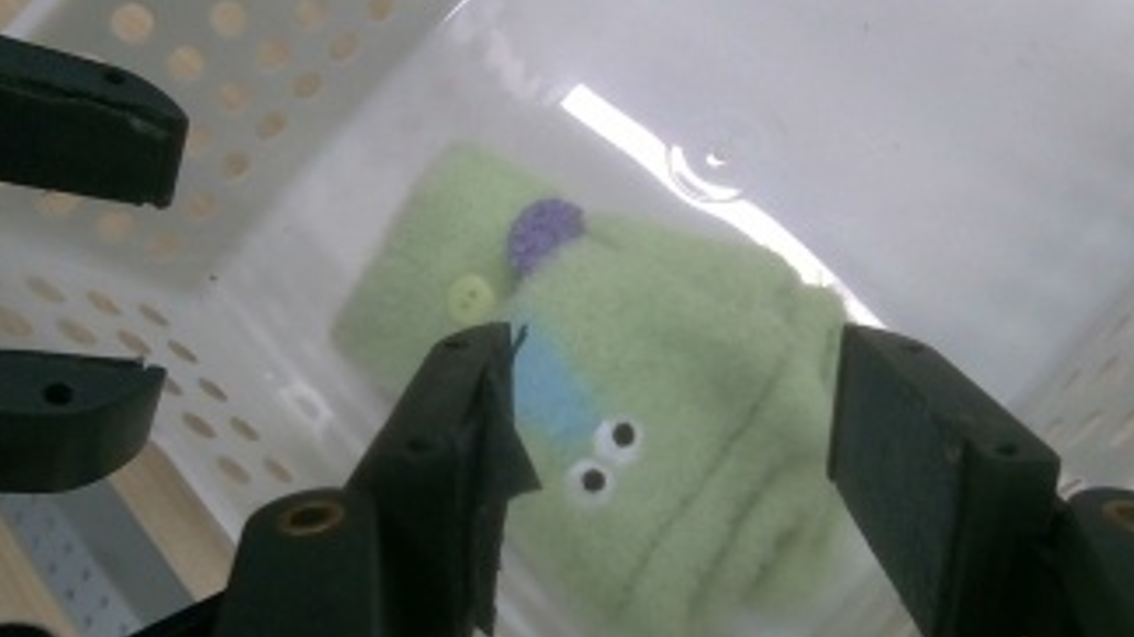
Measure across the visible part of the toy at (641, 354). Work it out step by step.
Physical size ~ 7.7 cm
Edge pixels: (519, 549), (715, 238)
Size in pixels = sqrt((715 - 519)**2 + (549 - 238)**2) = 368 px
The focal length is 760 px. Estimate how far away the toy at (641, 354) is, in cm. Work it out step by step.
Depth = focal length * physical size / size in pixels = 760 * 7.7 / 368 = 15.9 cm
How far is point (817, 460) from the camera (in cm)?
14.4
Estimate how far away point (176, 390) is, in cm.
18.7
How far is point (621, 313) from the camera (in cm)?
15.5
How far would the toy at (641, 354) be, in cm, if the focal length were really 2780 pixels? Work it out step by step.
Depth = focal length * physical size / size in pixels = 2780 * 7.7 / 368 = 58.2 cm
